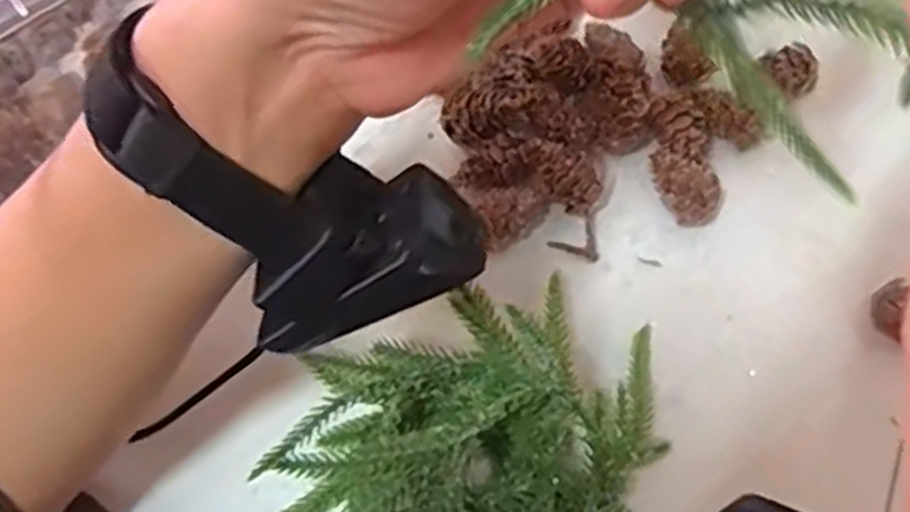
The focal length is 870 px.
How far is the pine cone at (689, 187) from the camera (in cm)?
36.8
